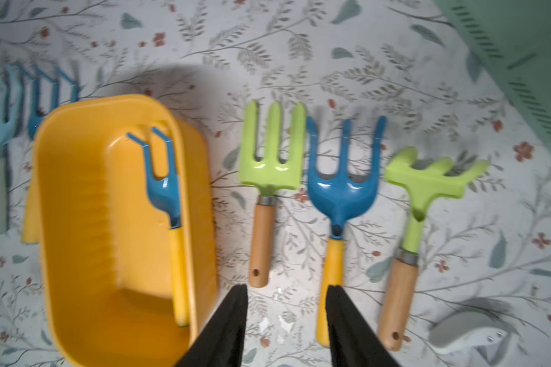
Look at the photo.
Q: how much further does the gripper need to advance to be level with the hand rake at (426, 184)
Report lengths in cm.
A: 12.0
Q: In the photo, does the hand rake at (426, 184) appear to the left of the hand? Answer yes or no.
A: No.
